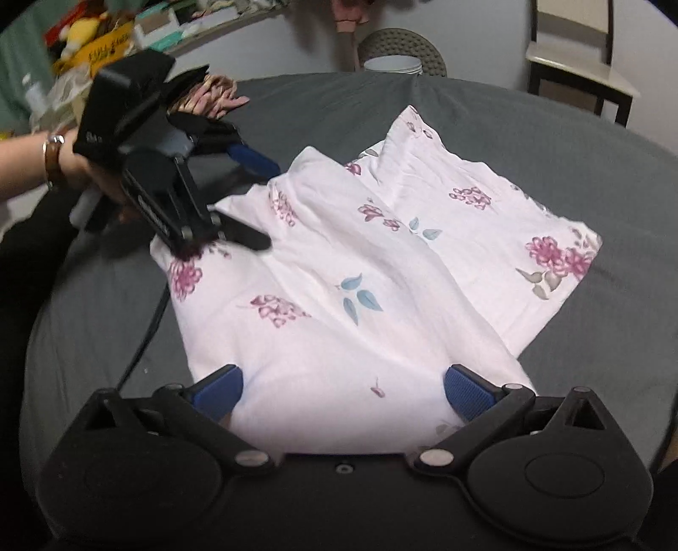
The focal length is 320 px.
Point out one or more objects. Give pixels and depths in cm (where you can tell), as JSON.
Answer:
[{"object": "crumpled pink cloth", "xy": [216, 96], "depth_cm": 42.8}, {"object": "black cable", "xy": [153, 326]}]

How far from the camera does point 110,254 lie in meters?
0.298

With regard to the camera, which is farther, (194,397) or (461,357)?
(461,357)

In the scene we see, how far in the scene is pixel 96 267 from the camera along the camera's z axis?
0.960 feet

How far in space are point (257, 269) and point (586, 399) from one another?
0.607 ft

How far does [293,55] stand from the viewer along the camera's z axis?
3.715 feet

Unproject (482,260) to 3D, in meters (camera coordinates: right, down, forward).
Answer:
(0.088, -0.021, 0.188)

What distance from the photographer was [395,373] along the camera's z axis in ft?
0.487

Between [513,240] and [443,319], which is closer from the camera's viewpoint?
[443,319]

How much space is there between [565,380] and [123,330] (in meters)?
0.333

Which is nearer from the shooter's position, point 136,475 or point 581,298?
point 136,475

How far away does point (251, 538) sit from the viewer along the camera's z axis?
0.127ft

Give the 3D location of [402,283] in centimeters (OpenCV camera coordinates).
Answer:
(3.2, -0.5, 17.2)

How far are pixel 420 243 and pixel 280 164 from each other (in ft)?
0.667

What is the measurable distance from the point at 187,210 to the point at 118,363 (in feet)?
0.469

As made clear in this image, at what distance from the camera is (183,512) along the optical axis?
4.1 centimetres

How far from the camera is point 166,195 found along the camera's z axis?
17.6cm

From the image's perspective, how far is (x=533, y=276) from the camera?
0.175m
